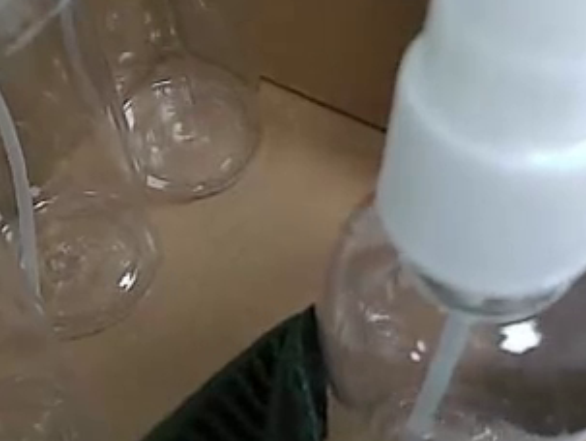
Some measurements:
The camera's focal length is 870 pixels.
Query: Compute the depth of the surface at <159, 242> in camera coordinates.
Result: 23.9 cm.
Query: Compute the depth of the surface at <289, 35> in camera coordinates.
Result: 25.3 cm.
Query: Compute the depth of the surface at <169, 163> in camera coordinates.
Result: 23.8 cm.
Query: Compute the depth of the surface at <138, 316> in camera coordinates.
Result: 22.6 cm.
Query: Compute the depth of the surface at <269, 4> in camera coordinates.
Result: 24.7 cm.
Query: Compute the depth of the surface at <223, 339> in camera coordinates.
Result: 22.2 cm.
